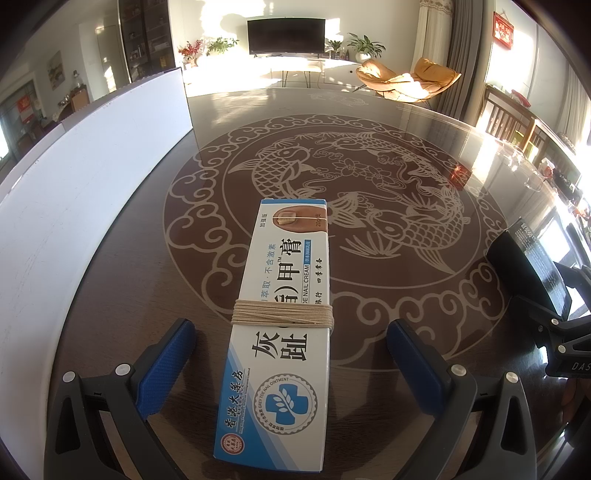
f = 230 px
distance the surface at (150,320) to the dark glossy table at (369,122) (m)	0.347
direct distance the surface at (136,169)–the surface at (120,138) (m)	0.042
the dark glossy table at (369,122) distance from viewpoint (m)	0.275
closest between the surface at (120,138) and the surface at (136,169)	surface at (120,138)
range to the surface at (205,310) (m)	0.120
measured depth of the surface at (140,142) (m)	0.180
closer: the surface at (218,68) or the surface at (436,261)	surface at (436,261)
